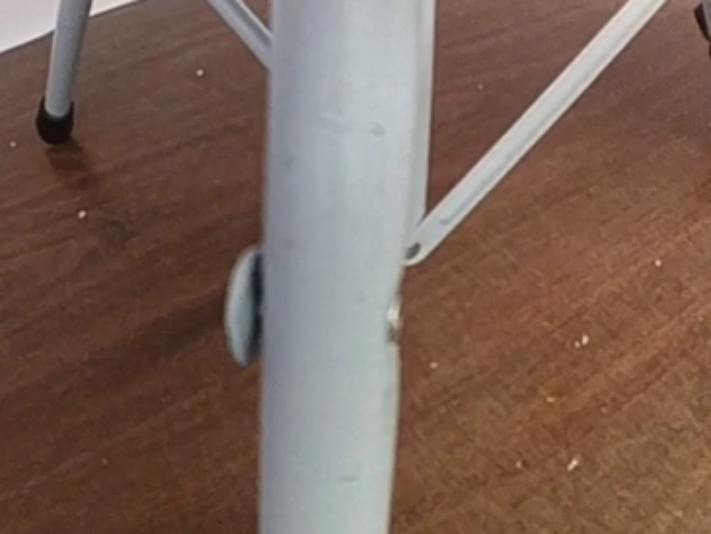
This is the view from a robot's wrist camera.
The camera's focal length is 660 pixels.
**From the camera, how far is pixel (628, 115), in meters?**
0.317 m

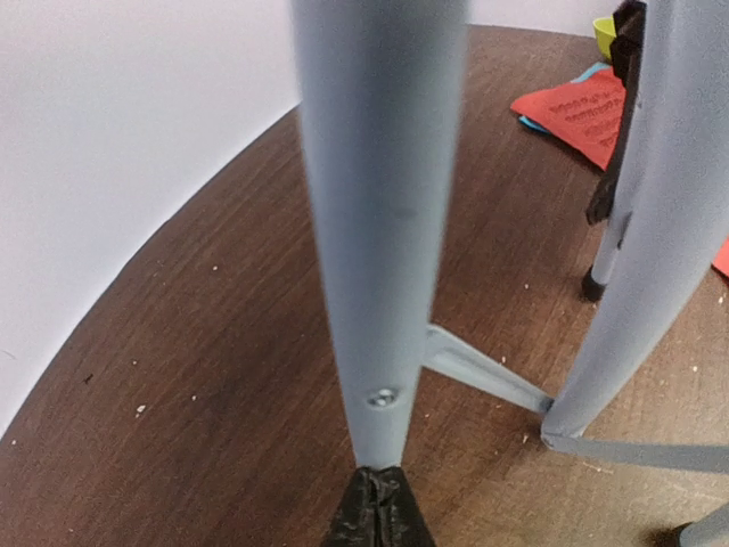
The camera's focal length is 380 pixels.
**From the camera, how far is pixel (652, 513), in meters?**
0.137 m

